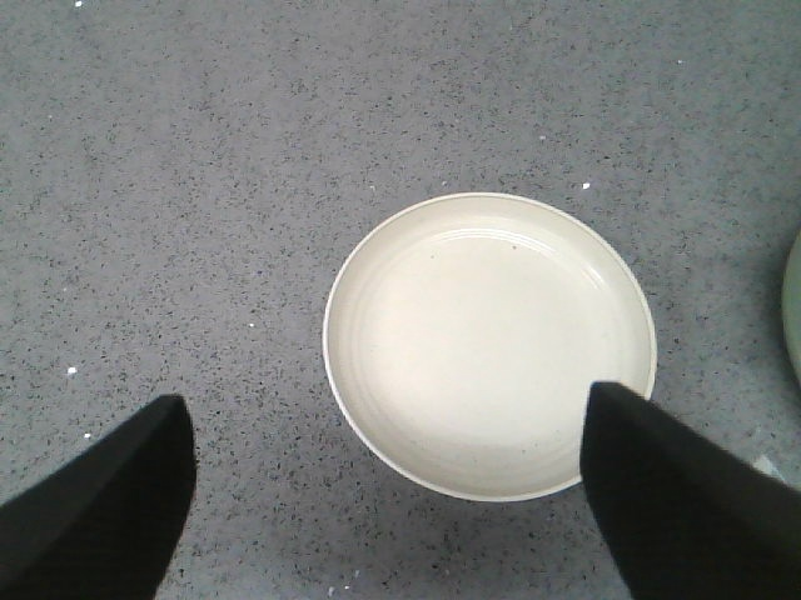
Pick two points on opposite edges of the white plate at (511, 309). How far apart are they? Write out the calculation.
Actual size: about 19.1 cm
Edges: (387, 461), (582, 224)
Size in the image = sqrt((582 - 387)^2 + (461 - 224)^2) = 307 px
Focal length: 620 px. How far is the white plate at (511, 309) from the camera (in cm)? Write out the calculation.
Distance from the camera = focal length * actual size / size in the image = 620 * 19.1 / 307 = 38.6 cm
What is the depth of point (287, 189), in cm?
45.8
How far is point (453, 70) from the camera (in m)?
0.503
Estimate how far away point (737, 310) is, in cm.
39.4
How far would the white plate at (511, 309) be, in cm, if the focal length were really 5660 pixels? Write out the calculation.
Distance from the camera = focal length * actual size / size in the image = 5660 * 19.1 / 307 = 352.1 cm
